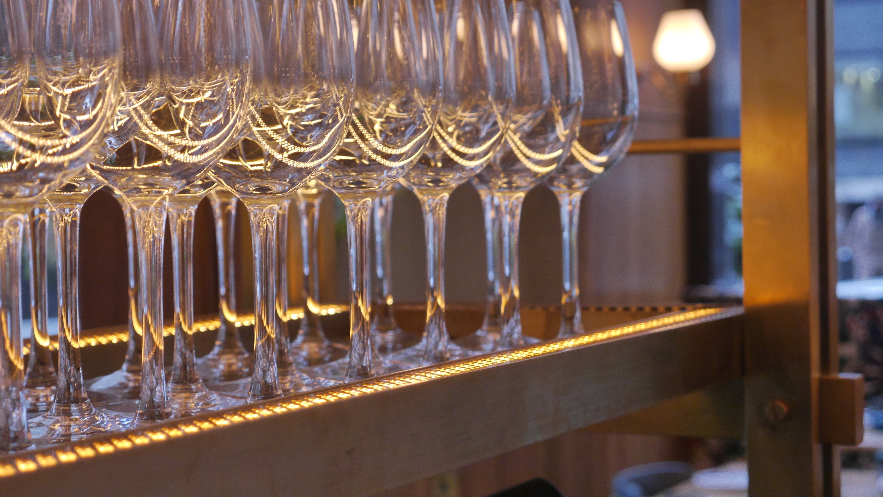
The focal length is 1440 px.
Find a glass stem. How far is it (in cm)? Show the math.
Position in the image: (152, 305)
Opposite edges: (150, 197), (154, 420)
Size in pixels = √((154 - 150)² + (420 - 197)²) = 223 px
Actual size ≈ 8.5 cm
Distance from the camera = focal length × actual size / size in pixels = 1440 × 8.5 / 223 = 54.9 cm
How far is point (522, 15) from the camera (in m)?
0.743
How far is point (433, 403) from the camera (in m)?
0.562
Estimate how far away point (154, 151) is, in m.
0.548
